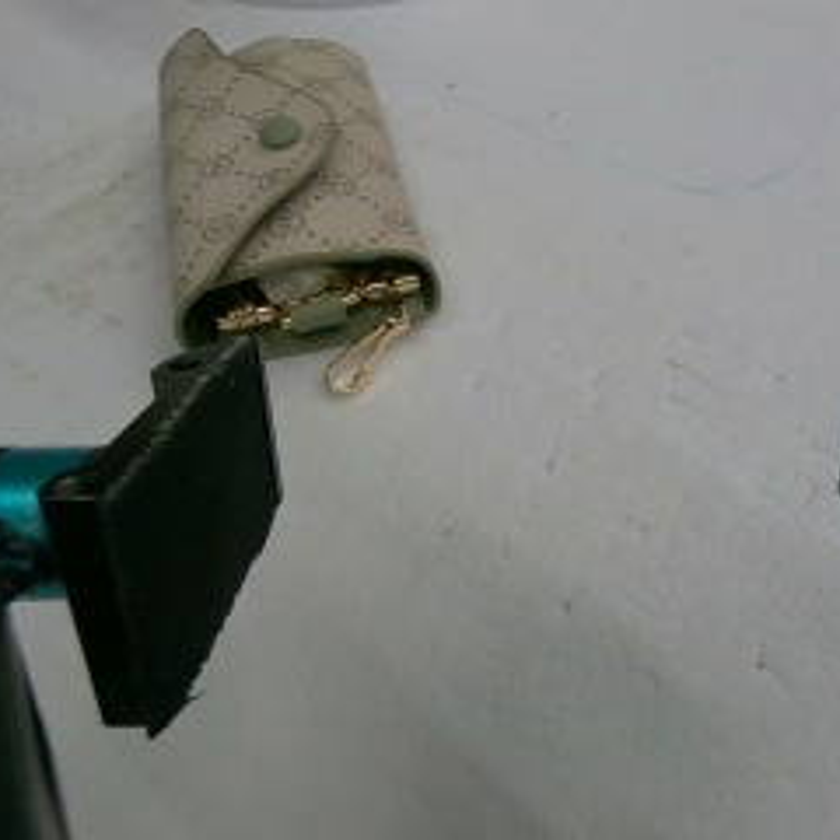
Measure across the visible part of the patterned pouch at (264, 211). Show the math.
Physical span: about 5.7 cm
Endpoints: (168, 220), (408, 199)
Span in pixels = sqrt((408 - 168)^2 + (220 - 199)^2) = 241 px
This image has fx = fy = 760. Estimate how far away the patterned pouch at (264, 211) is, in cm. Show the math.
Depth = focal length * physical span / span in pixels = 760 * 5.7 / 241 = 18.0 cm
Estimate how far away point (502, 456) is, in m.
0.17
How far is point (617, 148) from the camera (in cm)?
24.2
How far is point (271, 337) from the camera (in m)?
0.18
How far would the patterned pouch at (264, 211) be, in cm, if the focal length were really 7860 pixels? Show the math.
Depth = focal length * physical span / span in pixels = 7860 * 5.7 / 241 = 185.9 cm
